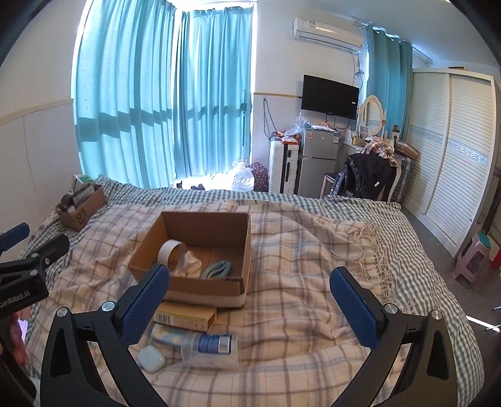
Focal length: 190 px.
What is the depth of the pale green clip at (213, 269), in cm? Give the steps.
True size: about 5.6 cm
Opposite edges: (205, 269), (230, 269)
Size in pixels = 230 - 205 = 25 px
Depth = focal length * true size / size in pixels = 190 * 5.6 / 25 = 42.6 cm
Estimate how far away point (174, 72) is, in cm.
171.3
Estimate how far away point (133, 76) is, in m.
1.038
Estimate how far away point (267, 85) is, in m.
1.880
